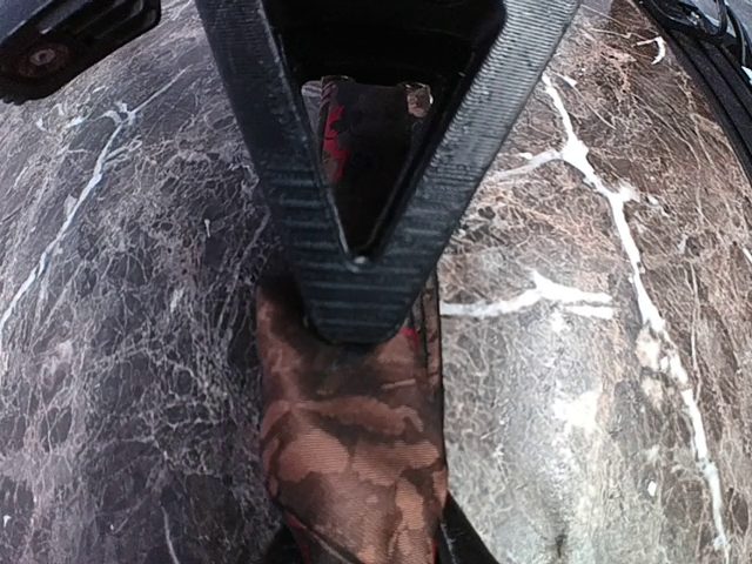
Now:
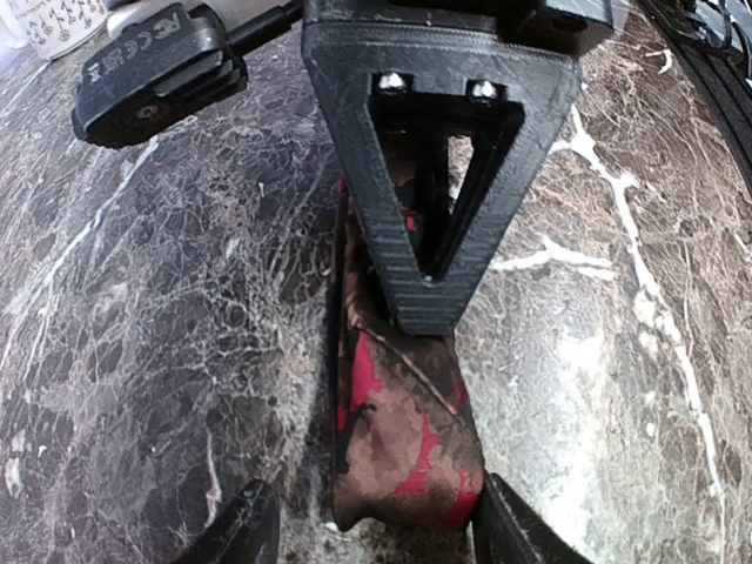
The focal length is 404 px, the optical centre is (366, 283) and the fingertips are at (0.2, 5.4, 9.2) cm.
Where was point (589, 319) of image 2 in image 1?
[585, 368]
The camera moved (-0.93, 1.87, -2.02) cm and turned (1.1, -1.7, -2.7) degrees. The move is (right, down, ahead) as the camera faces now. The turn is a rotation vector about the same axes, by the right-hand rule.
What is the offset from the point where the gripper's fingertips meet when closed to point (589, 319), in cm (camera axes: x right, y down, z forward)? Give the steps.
In image 1: (585, 368)
Lens distortion: too large to triangulate
Depth by eye ≈ 12.6 cm
Right of the camera ≈ 7.8 cm
Down from the camera ≈ 1.2 cm
Offset = (right, down, depth) - fingertips = (7.8, 1.2, 12.6) - (0.2, 5.4, 9.2) = (7.6, -4.2, 3.4) cm
Would the fingertips close on that exact spot? no
